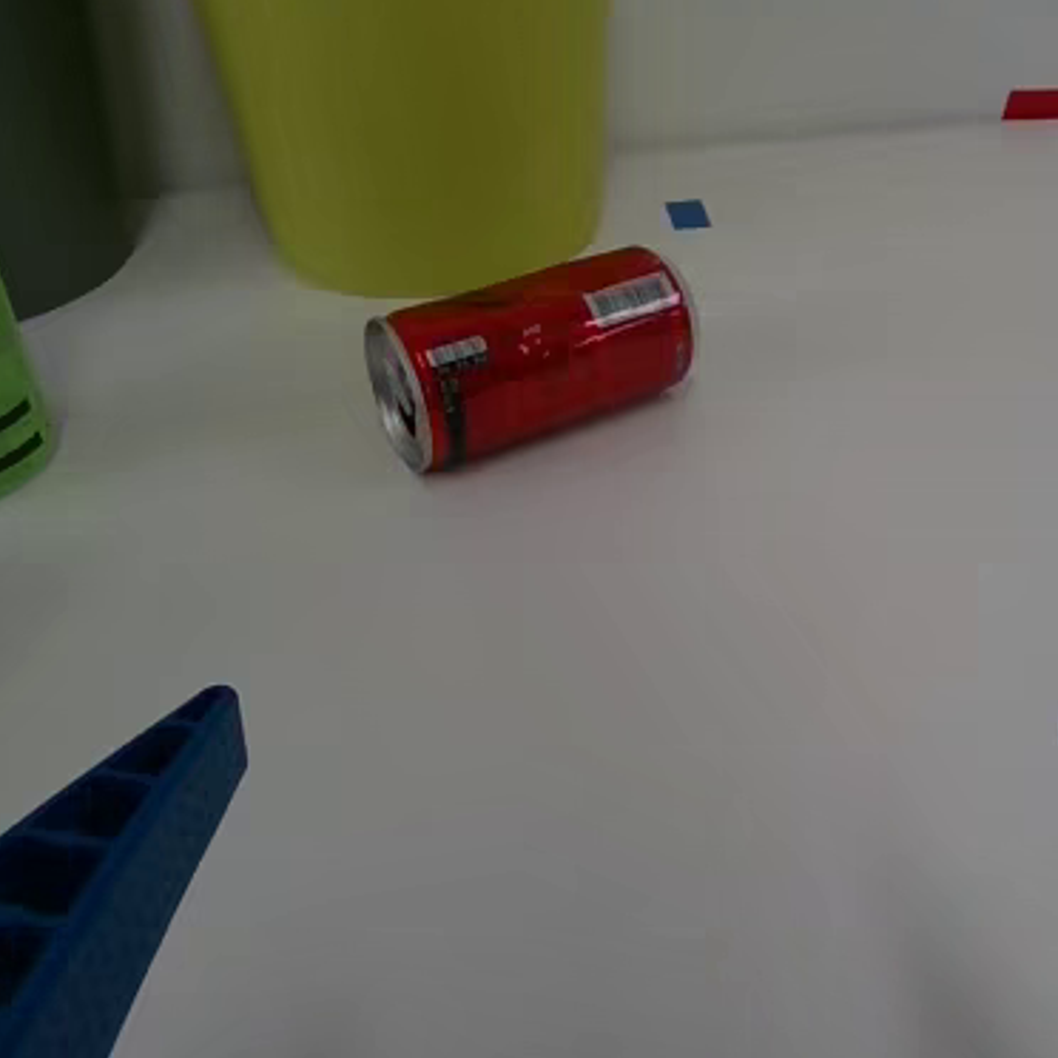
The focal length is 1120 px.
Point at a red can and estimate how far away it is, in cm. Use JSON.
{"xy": [445, 385], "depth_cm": 34.5}
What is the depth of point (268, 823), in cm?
25.3
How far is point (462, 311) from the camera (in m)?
0.360
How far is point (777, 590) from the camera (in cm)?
31.9
